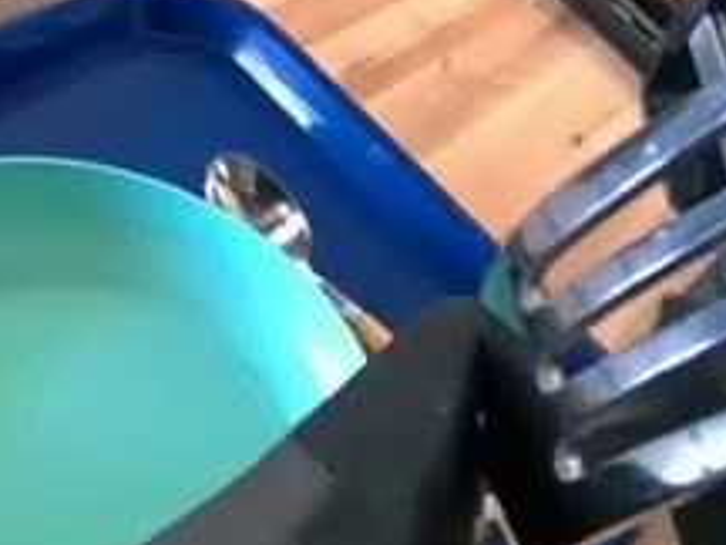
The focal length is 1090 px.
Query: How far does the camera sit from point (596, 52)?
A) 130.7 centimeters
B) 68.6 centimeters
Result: B)
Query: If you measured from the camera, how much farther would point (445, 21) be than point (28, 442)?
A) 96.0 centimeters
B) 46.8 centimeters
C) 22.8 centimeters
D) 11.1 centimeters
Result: C)
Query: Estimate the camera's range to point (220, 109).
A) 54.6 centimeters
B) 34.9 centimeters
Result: A)
